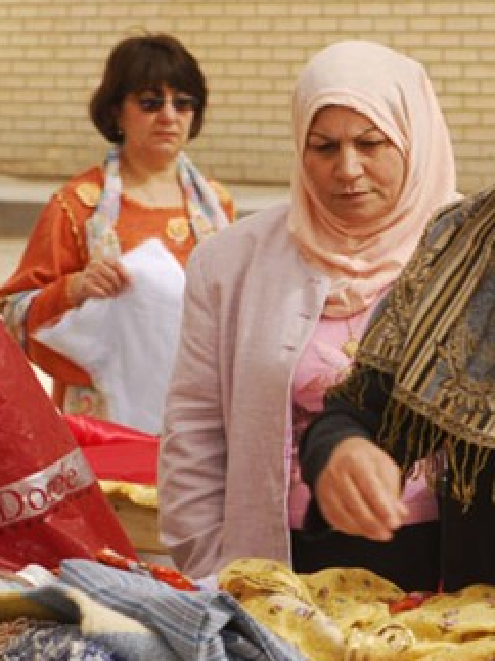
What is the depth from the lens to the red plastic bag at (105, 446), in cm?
510.9
